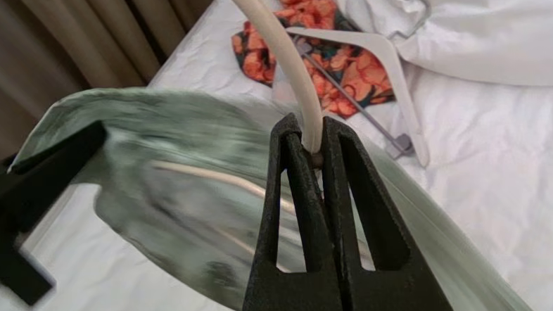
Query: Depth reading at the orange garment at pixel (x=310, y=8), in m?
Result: 1.02 m.
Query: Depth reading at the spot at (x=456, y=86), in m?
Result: 0.88 m.
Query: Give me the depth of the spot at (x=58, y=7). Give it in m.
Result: 1.45 m.
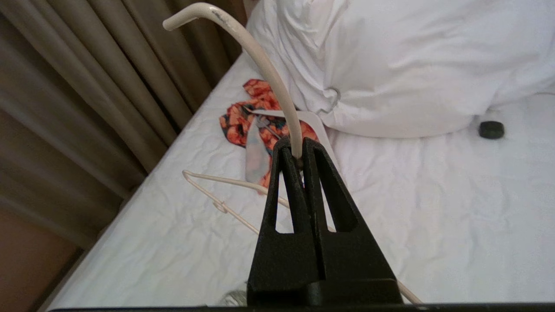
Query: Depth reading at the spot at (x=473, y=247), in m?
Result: 0.62 m.
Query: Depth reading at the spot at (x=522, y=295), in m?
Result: 0.55 m.
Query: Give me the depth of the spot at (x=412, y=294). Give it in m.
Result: 0.58 m.
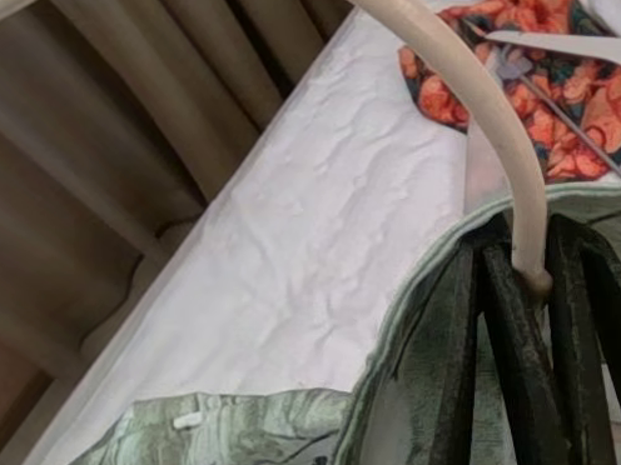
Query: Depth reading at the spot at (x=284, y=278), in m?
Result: 1.03 m.
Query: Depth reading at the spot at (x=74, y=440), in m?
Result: 1.04 m.
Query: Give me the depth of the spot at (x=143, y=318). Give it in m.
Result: 1.09 m.
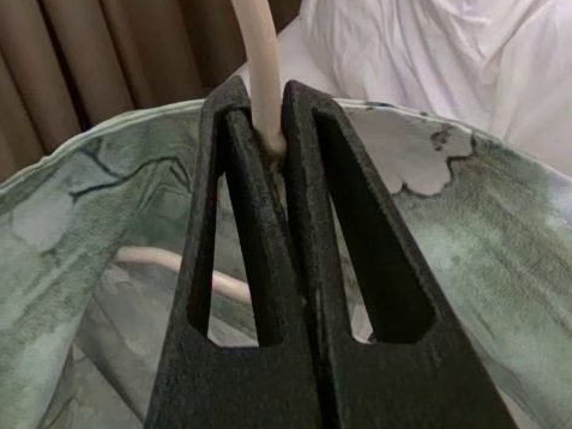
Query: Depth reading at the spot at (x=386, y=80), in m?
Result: 1.14 m.
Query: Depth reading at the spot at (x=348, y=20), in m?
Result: 1.22 m.
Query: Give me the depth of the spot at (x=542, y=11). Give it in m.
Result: 0.93 m.
